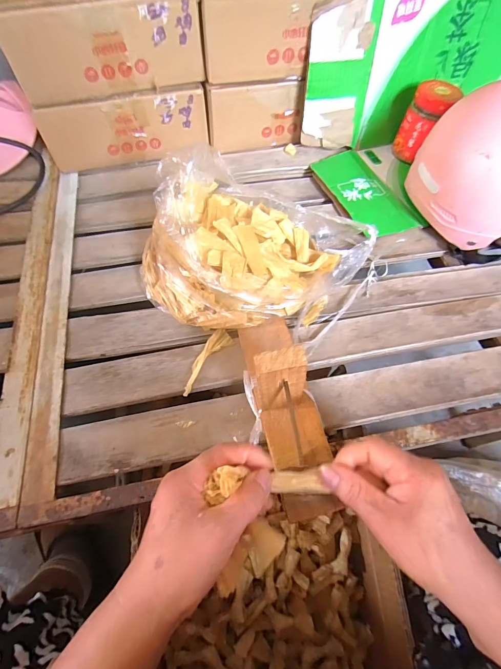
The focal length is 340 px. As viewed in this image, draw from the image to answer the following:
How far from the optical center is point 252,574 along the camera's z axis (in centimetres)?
44.8

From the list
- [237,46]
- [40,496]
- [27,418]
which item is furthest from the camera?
[237,46]

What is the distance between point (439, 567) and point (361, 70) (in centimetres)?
64.0

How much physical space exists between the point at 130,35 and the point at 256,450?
0.56 meters

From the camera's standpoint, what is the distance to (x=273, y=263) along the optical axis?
1.249 feet

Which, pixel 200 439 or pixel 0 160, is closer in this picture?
pixel 200 439

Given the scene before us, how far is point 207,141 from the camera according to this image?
59.8 cm

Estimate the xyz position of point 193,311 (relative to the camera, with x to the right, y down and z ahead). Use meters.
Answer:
(-0.069, -0.028, 0.409)

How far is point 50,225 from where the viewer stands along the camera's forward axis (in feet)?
1.74

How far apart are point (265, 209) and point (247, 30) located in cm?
26.2

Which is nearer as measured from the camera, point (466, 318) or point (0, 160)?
point (466, 318)

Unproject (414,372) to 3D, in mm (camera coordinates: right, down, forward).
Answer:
(197, 45, 404)

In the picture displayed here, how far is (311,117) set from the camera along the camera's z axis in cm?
56.1

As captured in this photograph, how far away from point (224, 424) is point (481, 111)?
1.627ft

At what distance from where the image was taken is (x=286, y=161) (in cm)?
60.0

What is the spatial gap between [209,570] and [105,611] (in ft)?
0.23

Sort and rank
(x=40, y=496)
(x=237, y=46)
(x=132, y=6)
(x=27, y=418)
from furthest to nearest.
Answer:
(x=237, y=46) > (x=132, y=6) > (x=27, y=418) > (x=40, y=496)

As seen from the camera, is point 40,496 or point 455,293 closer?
point 40,496

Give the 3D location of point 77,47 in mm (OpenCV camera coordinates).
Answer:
(-234, -387, 456)

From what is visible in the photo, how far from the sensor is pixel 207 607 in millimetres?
455

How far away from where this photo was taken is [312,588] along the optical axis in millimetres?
466

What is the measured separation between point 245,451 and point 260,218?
0.28m

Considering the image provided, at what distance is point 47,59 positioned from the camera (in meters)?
0.45
